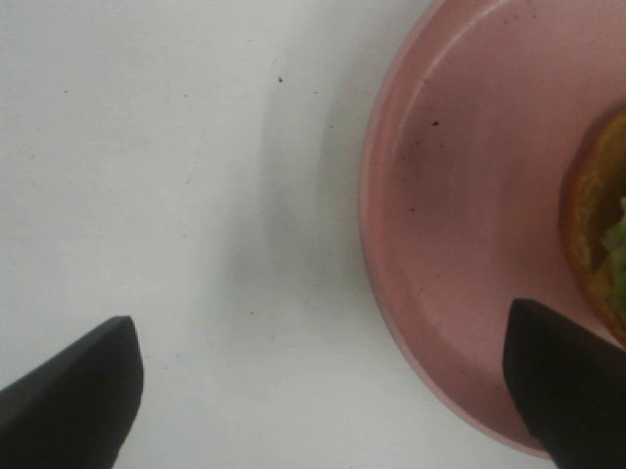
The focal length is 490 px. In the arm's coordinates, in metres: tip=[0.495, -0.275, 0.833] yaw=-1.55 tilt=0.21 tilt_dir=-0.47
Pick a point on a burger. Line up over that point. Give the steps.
Burger: pixel (599, 235)
Spot straight below the gripper: (288, 257)
Gap right in the image ≈ 0.128 m
Gap up in the image ≈ 0.009 m
Image right, in the arm's axes = (cos(yaw), sin(yaw)) = (cos(-1.55), sin(-1.55)) = (0.021, -1.000)
Image up, in the arm's axes = (-sin(yaw), cos(yaw)) = (1.000, 0.021)
Move = gap right × image right + gap up × image up = 0.128 × (0.021, -1.000) + 0.009 × (1.000, 0.021) = (0.012, -0.128) m
New position = tip + move = (0.495, -0.275) + (0.012, -0.128) = (0.507, -0.403) m
Distance to move = √(0.012² + (-0.128)²) = 0.129 m
Lined up before the move (within 0.02 m)? 0.129 ≥ 0.02, so no
